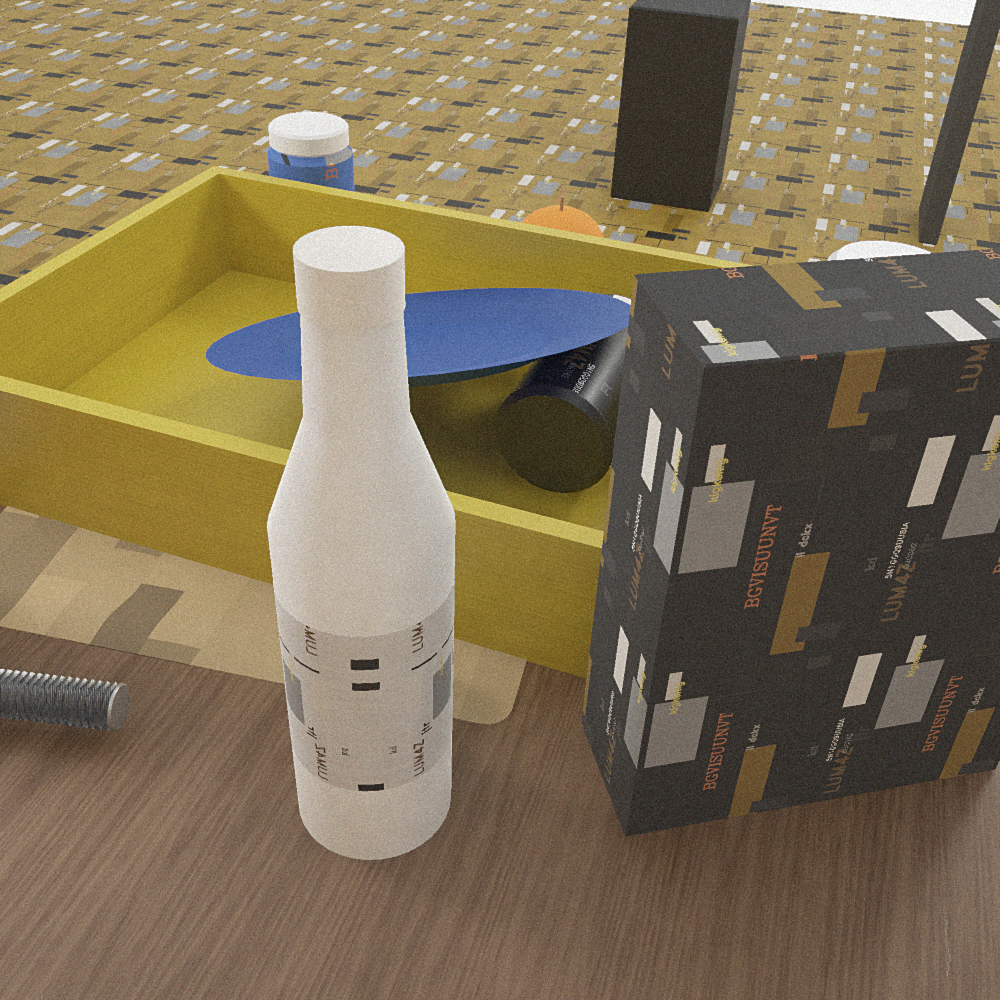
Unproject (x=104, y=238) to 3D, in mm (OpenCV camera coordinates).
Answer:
(-240, -159, 670)

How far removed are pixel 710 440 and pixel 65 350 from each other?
473 millimetres

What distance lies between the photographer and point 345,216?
2.443 feet

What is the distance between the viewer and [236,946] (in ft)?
1.256

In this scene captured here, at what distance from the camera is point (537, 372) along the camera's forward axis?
57.9 cm

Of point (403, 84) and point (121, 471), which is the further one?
point (403, 84)

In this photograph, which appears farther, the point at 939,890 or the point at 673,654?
the point at 939,890

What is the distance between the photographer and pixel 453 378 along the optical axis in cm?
53.8

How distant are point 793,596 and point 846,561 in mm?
20

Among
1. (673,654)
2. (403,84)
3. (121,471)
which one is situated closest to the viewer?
(673,654)

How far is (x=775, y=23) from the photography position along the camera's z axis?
4.292 meters

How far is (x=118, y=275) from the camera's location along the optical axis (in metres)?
0.687

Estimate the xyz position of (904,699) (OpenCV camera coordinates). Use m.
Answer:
(0.152, 0.075, 0.413)

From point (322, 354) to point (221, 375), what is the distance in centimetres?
40.3

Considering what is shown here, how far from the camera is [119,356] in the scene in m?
0.699

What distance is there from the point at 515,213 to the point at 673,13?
0.567 m

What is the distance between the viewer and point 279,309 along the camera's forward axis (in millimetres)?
758
